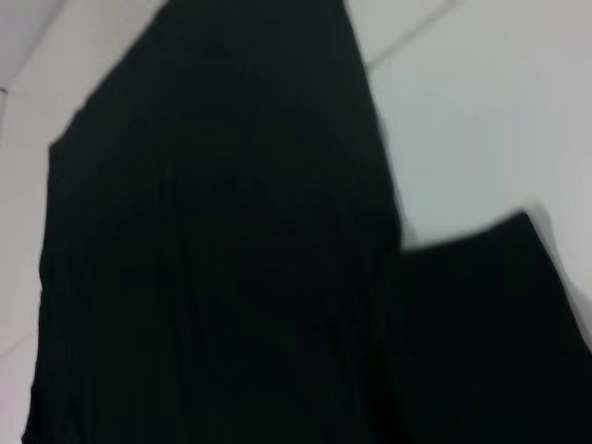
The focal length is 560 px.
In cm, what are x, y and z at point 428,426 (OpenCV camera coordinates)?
(6.2, 9.9, 27.7)

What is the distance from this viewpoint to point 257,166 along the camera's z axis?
42.8 cm

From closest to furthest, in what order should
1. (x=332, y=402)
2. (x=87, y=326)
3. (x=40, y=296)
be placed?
(x=332, y=402) < (x=87, y=326) < (x=40, y=296)

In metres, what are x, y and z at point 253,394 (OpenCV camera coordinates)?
(-0.032, 0.113, 0.373)

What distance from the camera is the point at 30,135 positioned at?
86.4cm

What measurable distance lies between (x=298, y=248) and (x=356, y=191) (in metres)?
0.057

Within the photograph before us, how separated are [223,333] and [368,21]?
0.243 meters

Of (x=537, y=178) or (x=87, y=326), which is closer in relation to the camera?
(x=537, y=178)

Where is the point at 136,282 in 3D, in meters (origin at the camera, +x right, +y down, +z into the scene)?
(-0.153, 0.054, 0.521)

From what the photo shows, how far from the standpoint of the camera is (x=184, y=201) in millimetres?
494

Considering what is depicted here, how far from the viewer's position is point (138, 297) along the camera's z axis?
1.685 ft

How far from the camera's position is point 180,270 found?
0.472 metres

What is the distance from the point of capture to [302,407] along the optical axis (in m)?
0.339

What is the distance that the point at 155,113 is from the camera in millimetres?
574

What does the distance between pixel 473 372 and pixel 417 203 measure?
0.318 ft

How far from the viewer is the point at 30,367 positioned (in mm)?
659

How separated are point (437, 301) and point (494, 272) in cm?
3.3

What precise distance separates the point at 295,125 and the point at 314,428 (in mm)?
206

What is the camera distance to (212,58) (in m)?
0.515

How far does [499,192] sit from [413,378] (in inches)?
4.09

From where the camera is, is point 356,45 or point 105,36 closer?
point 356,45

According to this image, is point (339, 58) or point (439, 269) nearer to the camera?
point (439, 269)

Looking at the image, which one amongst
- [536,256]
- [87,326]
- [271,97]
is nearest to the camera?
[536,256]
